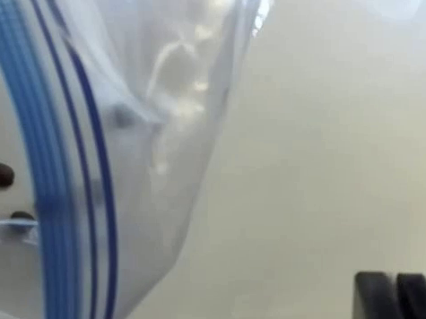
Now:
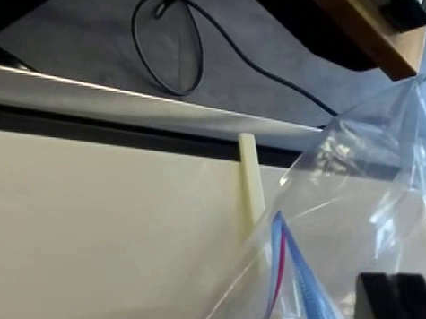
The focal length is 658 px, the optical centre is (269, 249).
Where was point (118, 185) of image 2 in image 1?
out of view
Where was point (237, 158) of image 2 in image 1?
out of view
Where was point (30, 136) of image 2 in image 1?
out of view
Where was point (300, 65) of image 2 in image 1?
out of view
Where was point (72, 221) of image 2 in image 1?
out of view
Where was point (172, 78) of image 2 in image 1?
out of view
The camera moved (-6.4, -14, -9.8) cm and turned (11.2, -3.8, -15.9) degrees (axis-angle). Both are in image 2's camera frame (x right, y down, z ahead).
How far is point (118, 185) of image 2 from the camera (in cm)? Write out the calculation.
Match in image 1: out of view, so can't triangulate
Depth ~ 29.0 cm
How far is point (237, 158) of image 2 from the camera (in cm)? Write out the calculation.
Match in image 1: out of view, so can't triangulate
Depth ~ 35.2 cm
